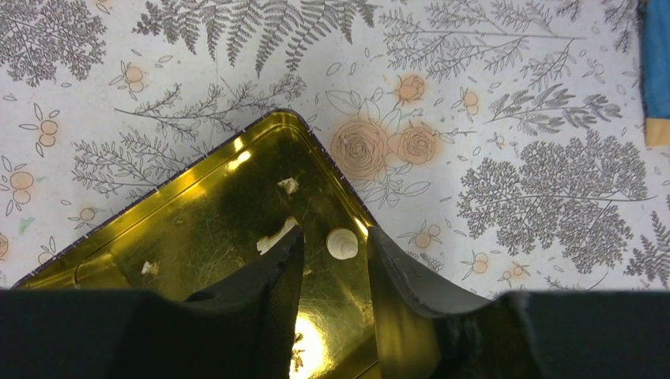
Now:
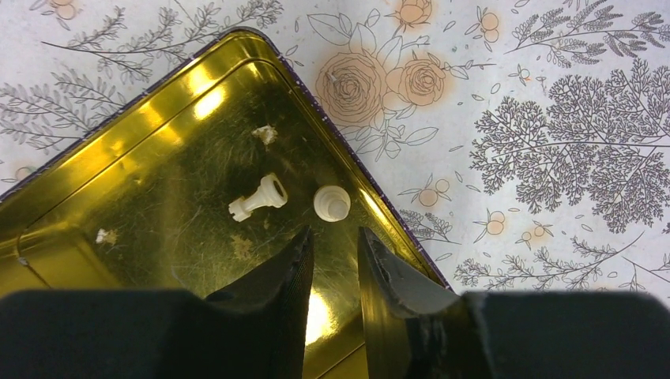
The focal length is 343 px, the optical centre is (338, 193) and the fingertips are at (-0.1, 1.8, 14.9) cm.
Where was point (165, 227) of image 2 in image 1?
[201, 260]
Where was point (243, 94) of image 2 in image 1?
[272, 152]
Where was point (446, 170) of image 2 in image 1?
[437, 217]
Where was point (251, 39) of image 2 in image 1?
[288, 115]
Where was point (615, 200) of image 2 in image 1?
[580, 245]
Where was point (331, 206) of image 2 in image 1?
[343, 246]
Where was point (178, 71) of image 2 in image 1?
[232, 139]
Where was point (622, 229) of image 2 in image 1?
[588, 270]
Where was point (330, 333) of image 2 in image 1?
[336, 361]
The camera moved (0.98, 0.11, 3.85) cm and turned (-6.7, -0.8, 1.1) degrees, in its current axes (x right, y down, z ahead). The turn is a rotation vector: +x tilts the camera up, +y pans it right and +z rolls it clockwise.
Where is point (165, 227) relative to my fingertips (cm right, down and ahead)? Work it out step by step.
In image 1: (201, 260)
Lens distortion: small
Corrected for the turn = (201, 260) rotated by (6.7, 0.8, -1.1) degrees = (210, 221)
Disparity in x = 210 - 165 = 45 px
Pixels from centre = 210 - 338 = -128 px
Depth = (focal length * move right - pixels from centre * move ahead) / disparity = (343 * 0.98 - (-128) * 3.85) / 45 = (336.14 - (-492.8)) / 45 = 828.94 / 45 = 18.4 cm
Right of the camera = (x - centre x) * depth / focal length = (165 - 338) * 18.4 / 343 = -9.3 cm
Down from the camera = (y - centre y) * depth / focal length = (227 - 193) * 18.4 / 343 = 1.8 cm
Offset = (right, down, depth) - fingertips = (-9.3, 1.8, 18.4) - (-0.1, 1.8, 14.9) = (-9.2, 0.0, 3.5) cm
Between the fingers? no
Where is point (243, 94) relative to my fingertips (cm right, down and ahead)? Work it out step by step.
In image 1: (272, 152)
Lens distortion: small
Corrected for the turn = (272, 152) rotated by (6.7, 0.8, -1.1) degrees = (274, 112)
Disparity in x = 274 - 243 = 31 px
Pixels from centre = 274 - 338 = -64 px
Depth = (focal length * move right - pixels from centre * move ahead) / disparity = (343 * 0.98 - (-64) * 3.85) / 31 = (336.14 - (-246.4)) / 31 = 582.54 / 31 = 18.8 cm
Right of the camera = (x - centre x) * depth / focal length = (243 - 338) * 18.8 / 343 = -5.2 cm
Down from the camera = (y - centre y) * depth / focal length = (94 - 193) * 18.8 / 343 = -5.4 cm
Offset = (right, down, depth) - fingertips = (-5.2, -5.4, 18.8) - (-0.1, 1.8, 14.9) = (-5.1, -7.2, 3.9) cm
Between the fingers? no
